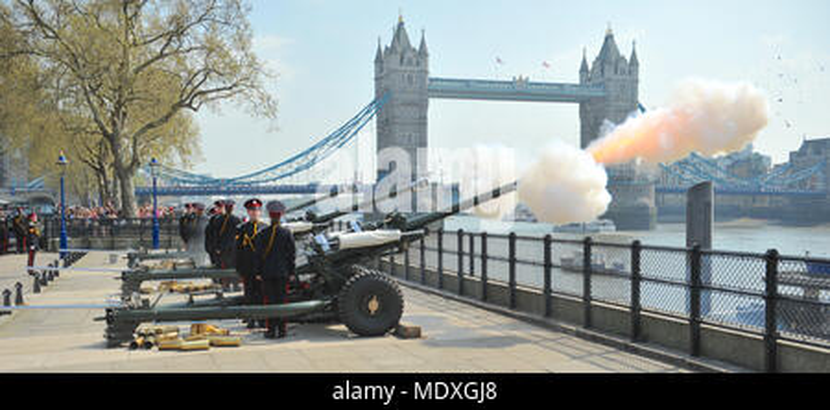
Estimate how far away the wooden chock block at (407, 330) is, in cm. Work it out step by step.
Endpoints: (394, 330), (422, 333)
Real size ≈ 33.0 cm
Size in pixels = √((422 − 394)² + (333 − 330)²) = 28 px
Focal length ≈ 790 px
Distance from the camera = focal length × real size / size in pixels = 790 × 33.0 / 28 = 931.1 cm
